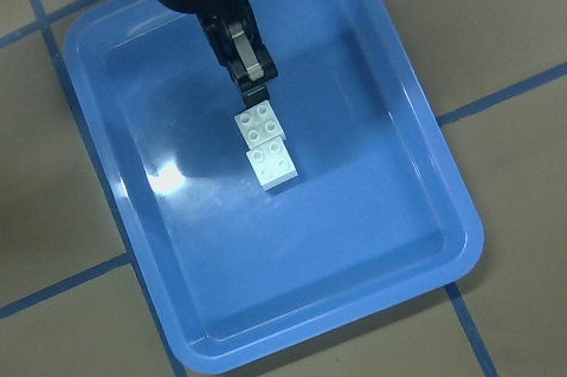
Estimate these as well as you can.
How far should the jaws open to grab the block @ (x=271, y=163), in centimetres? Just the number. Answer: 3.2
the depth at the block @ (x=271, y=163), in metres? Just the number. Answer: 0.458
